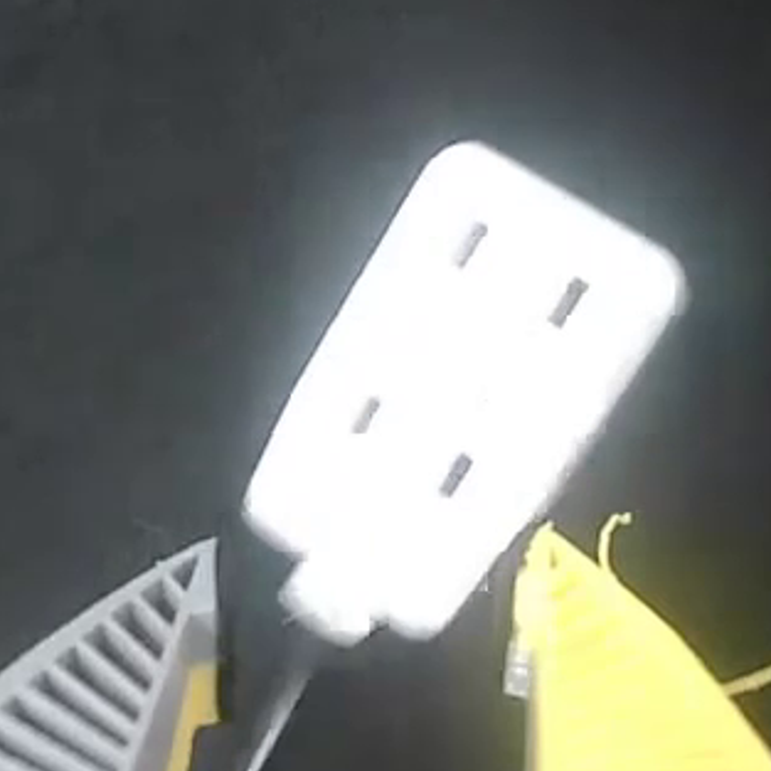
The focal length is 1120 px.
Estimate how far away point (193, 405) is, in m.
0.146
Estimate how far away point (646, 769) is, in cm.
9.0
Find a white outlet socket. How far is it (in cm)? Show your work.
Location: (469, 370)
Edges: (315, 631), (575, 198)
Apparent span = sqrt((575 - 315)^2 + (631 - 198)^2) = 505 px
True span ≈ 6.3 cm
Distance from the camera = focal length * true span / apparent span = 1120 * 6.3 / 505 = 14.0 cm
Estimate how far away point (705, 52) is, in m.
0.145
